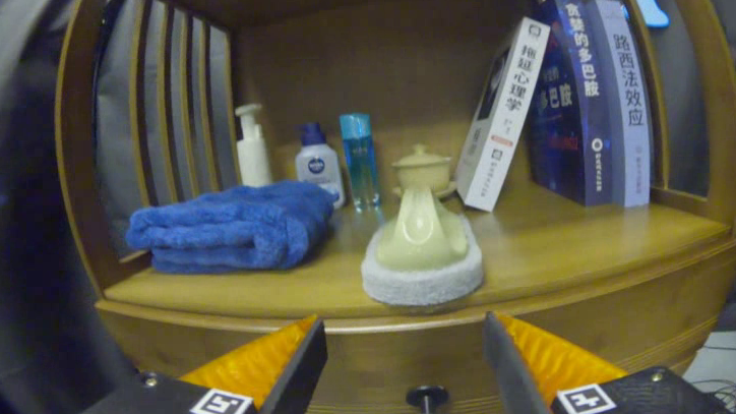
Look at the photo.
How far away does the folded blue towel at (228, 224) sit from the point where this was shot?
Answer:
244 millimeters or so.
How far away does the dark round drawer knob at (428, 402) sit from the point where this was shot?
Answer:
162 millimeters or so.
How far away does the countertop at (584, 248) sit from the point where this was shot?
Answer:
197 millimeters or so.
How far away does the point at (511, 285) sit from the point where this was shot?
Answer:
175 millimeters or so.
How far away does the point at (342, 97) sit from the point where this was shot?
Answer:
498 millimeters or so.
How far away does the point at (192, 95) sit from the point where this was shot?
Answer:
385 millimeters or so.
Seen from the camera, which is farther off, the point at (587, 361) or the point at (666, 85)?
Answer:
Probably the point at (666, 85).
